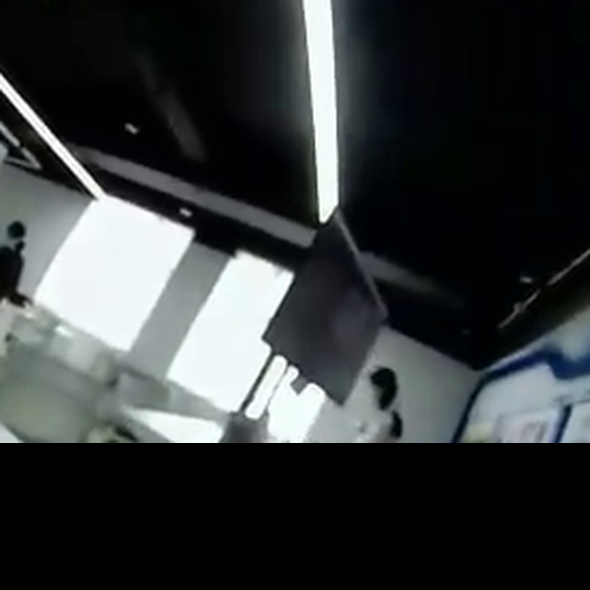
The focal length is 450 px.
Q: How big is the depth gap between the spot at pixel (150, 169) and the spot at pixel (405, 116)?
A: 2.30 meters
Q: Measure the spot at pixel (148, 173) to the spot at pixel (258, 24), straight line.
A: 2.87 meters
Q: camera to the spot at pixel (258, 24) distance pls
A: 2.33 meters
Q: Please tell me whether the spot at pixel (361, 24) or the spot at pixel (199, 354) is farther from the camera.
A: the spot at pixel (199, 354)
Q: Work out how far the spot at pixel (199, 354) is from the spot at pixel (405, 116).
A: 3.53 meters
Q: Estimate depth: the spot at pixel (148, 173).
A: 4.77 meters
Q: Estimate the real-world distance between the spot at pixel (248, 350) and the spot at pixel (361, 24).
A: 3.74 meters
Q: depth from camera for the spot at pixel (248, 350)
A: 4.81 meters
